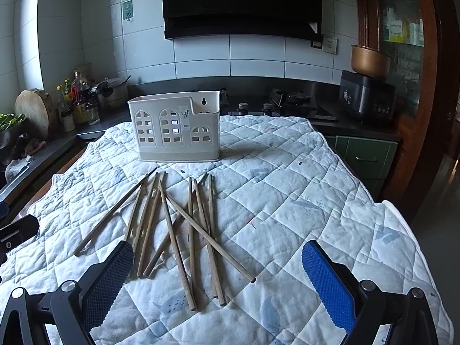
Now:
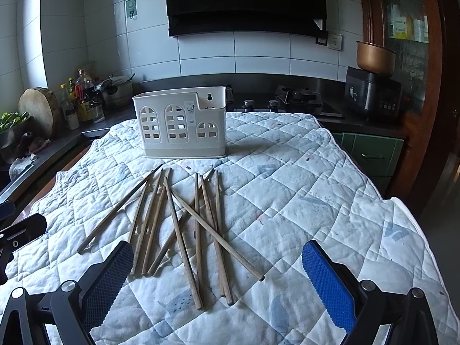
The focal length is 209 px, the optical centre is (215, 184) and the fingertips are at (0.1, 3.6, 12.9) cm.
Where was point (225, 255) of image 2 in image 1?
[218, 258]
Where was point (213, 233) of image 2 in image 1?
[206, 236]
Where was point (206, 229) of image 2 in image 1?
[199, 232]
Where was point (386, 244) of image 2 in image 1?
[376, 246]
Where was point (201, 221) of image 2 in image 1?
[194, 224]
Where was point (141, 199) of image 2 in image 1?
[136, 202]
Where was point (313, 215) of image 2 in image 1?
[304, 219]
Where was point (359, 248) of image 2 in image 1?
[349, 251]
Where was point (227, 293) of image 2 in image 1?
[220, 294]
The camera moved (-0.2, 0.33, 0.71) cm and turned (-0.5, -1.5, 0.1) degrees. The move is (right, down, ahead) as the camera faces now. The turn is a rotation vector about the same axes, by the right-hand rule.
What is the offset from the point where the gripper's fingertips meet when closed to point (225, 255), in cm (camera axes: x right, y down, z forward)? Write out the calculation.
Match in image 1: (218, 258)
Lens distortion: small
Corrected for the turn = (218, 258) rotated by (0.5, 1.5, -0.1) degrees = (224, 256)
Parallax in x = 224 - 225 = -1 px, too small to triangulate
Estimated depth ≈ 23.7 cm
Right of the camera ≈ 1.2 cm
Down from the camera ≈ 8.4 cm
From the fingertips = (right, down, depth) - fingertips = (1.2, 8.4, 23.7) - (0.1, 3.6, 12.9) = (1.1, 4.8, 10.8) cm
Between the fingers? no
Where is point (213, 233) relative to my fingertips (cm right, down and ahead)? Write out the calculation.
Match in image 1: (206, 236)
Lens distortion: small
Corrected for the turn = (206, 236) rotated by (0.5, 1.5, -0.1) degrees = (212, 234)
Parallax in x = 212 - 213 = -1 px, too small to triangulate
Estimated depth ≈ 24.6 cm
Right of the camera = (x - centre x) · depth / focal length = (213 - 215) · 24.6 / 209 = -0.2 cm
Down from the camera = (y - centre y) · depth / focal length = (233 - 184) · 24.6 / 209 = 5.8 cm
From the fingertips = (right, down, depth) - fingertips = (-0.2, 5.8, 24.6) - (0.1, 3.6, 12.9) = (-0.3, 2.2, 11.7) cm
Between the fingers? no
